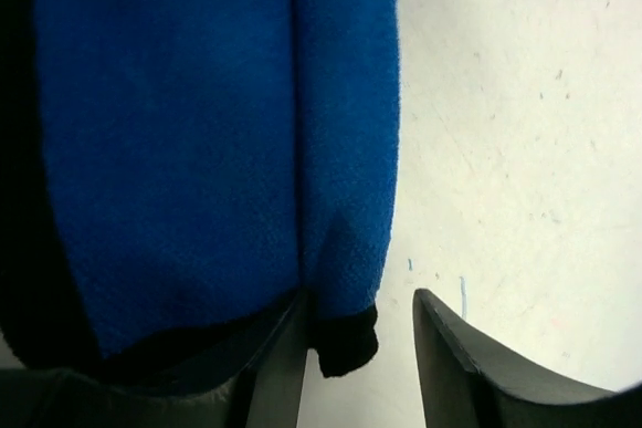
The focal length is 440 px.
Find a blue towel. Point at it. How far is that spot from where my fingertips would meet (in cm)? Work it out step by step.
Where the fingertips would meet: at (358, 300), depth ~ 14.9 cm
Blue towel: at (217, 146), depth ~ 11.8 cm
Ahead = object depth - fingertip depth = 11.8 - 14.9 = -3.1 cm
Right of the fingertips ~ -3.8 cm
Down from the fingertips ~ -4.6 cm
Straight-line distance = sqrt(ahead**2 + right**2 + down**2) = sqrt((-3.1)**2 + (-3.8)**2 + (-4.6)**2) = 6.7 cm
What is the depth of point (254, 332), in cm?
10.4
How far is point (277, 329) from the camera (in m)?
0.109
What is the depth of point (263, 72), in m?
0.124
